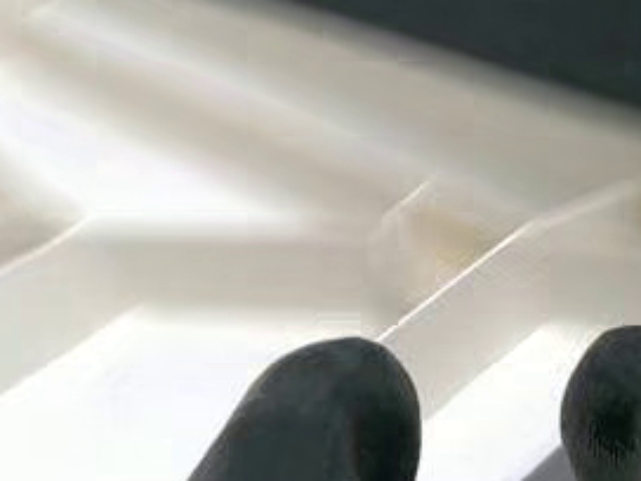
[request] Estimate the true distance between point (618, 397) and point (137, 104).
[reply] ~12.3 inches
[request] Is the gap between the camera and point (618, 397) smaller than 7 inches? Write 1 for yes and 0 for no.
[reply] 1
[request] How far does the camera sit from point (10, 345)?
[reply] ~10.0 inches
